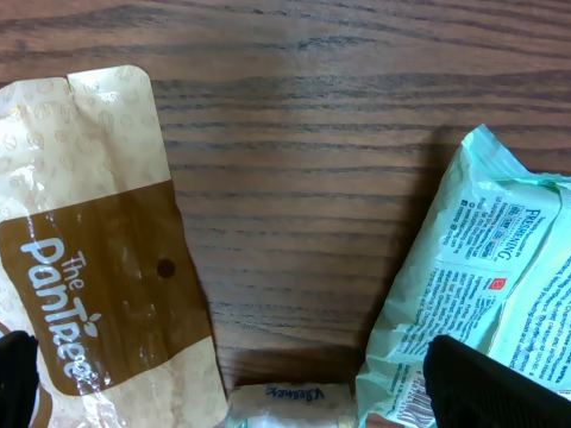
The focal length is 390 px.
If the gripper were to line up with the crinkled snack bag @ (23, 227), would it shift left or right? Confirmed: left.
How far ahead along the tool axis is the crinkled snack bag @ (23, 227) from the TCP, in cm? About 4.3 cm.
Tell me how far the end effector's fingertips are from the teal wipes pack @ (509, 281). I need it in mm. 98 mm, roughly.
